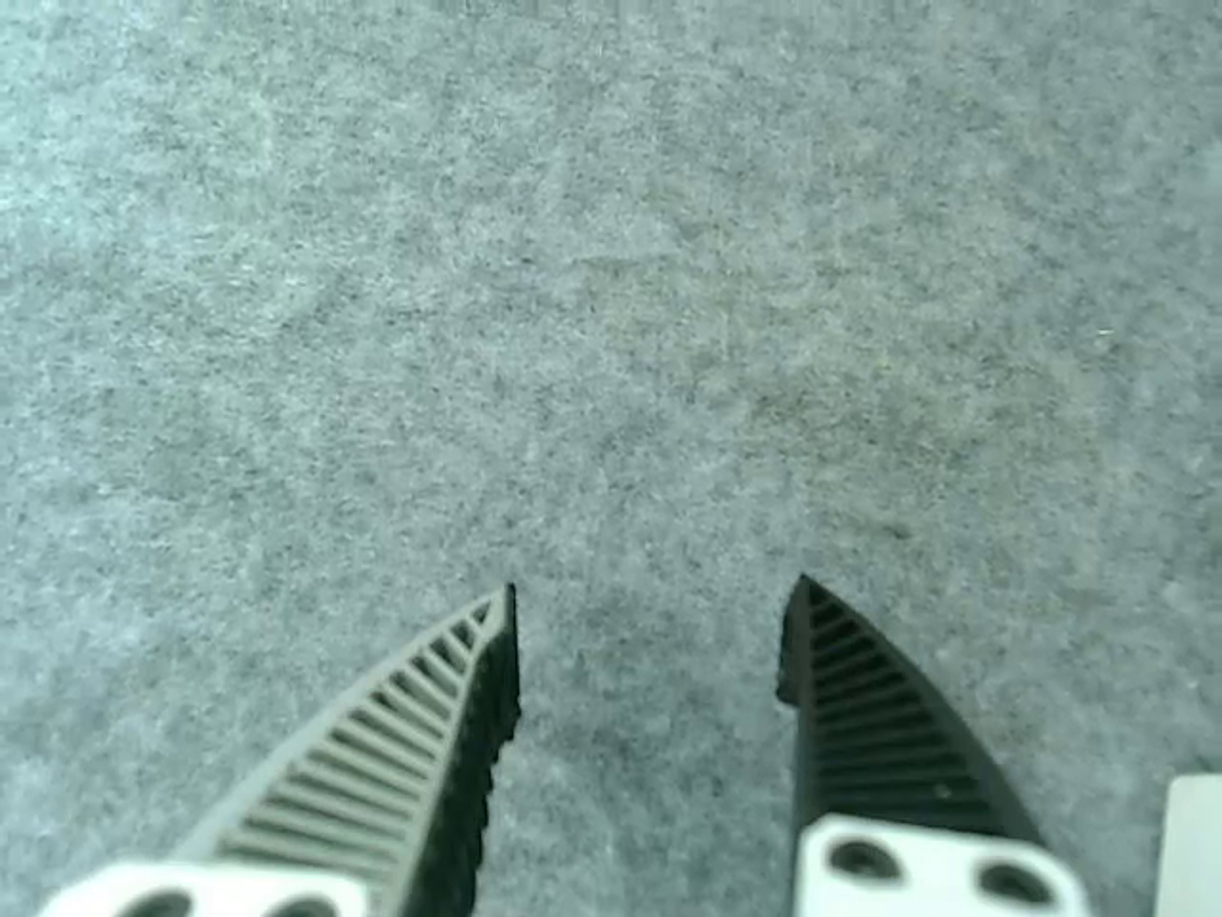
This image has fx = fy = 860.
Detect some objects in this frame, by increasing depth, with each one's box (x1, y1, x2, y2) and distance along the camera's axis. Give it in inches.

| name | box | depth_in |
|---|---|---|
| white plastic object | [792, 814, 1090, 917] | 3.0 |
| white plastic object | [1155, 774, 1222, 917] | 6.1 |

